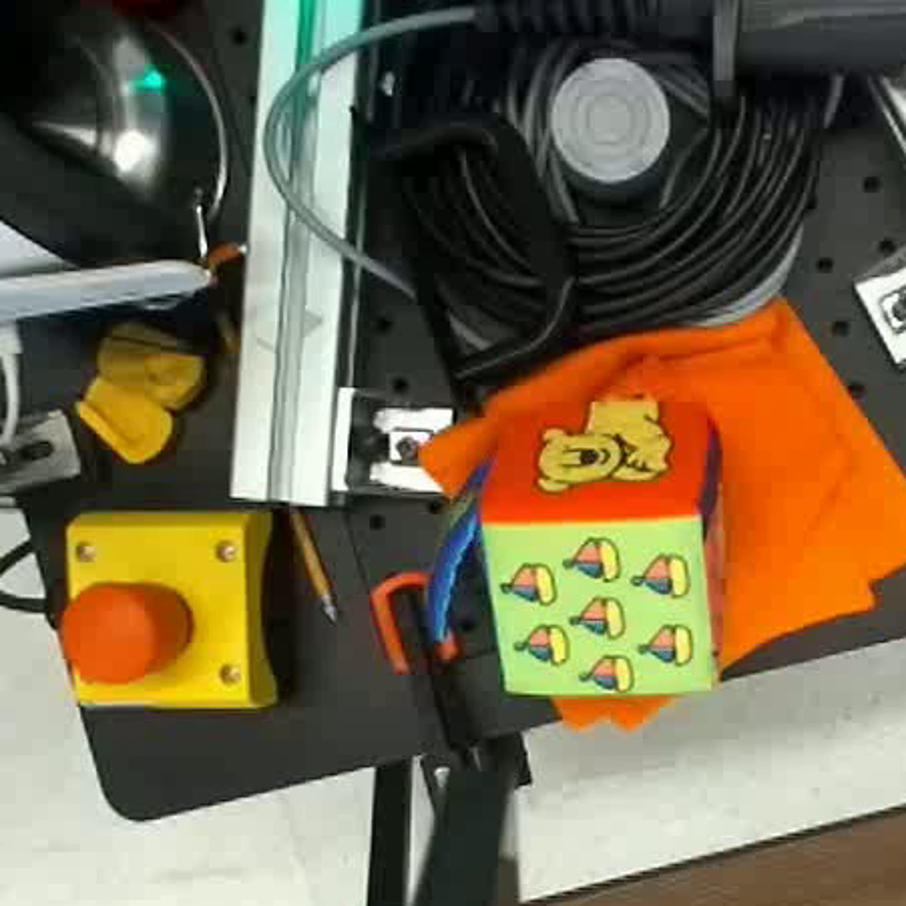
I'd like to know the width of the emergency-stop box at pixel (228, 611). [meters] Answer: 0.077 meters.
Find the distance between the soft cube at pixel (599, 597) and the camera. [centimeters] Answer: 50.9 centimeters.
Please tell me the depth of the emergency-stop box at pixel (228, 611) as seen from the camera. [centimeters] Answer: 57.8 centimeters.
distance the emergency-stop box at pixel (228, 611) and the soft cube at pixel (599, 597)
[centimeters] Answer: 16.4 centimeters.
